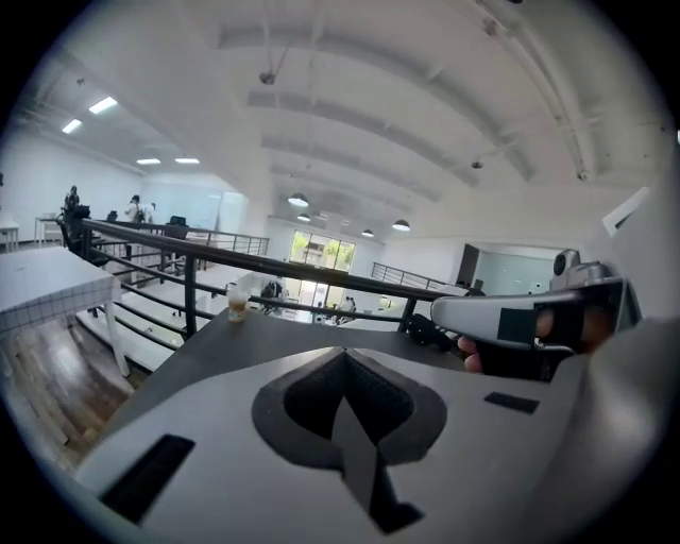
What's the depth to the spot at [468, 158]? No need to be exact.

259 cm.

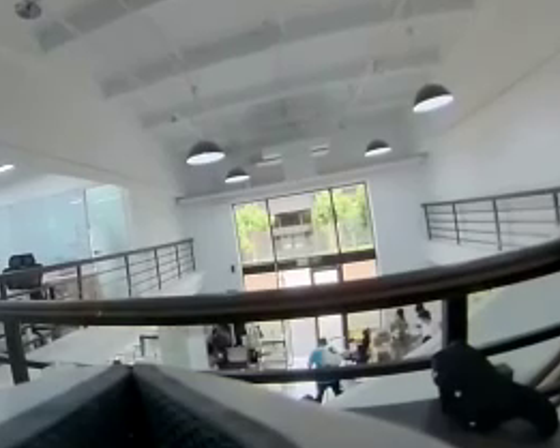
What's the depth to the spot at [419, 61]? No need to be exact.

554 cm.

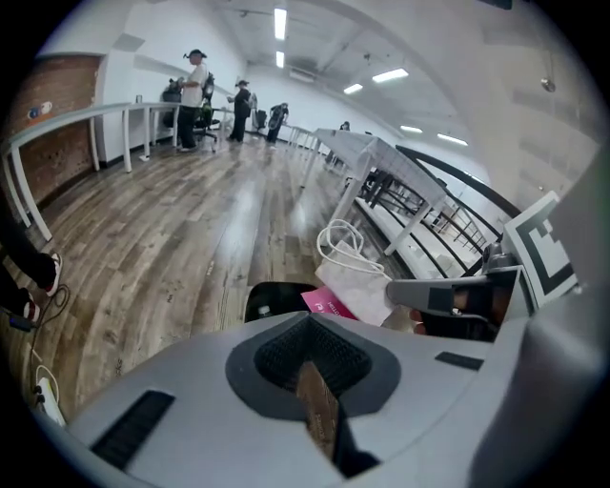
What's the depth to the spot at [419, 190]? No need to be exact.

77 cm.

